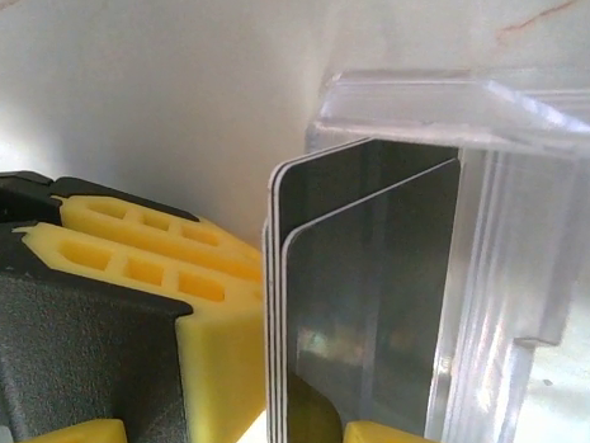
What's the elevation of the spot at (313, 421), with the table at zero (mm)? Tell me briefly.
It's 48 millimeters up.

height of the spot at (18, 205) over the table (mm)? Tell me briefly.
It's 46 millimeters up.

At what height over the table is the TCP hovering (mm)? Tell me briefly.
I'd estimate 53 millimeters.

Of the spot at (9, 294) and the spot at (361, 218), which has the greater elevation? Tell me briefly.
The spot at (9, 294) is higher.

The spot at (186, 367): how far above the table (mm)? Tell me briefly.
Its height is 57 millimeters.

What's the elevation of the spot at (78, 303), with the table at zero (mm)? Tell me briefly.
It's 66 millimeters up.

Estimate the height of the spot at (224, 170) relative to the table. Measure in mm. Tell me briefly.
It's 0 millimeters up.

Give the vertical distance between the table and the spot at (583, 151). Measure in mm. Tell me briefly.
Its height is 0 millimeters.

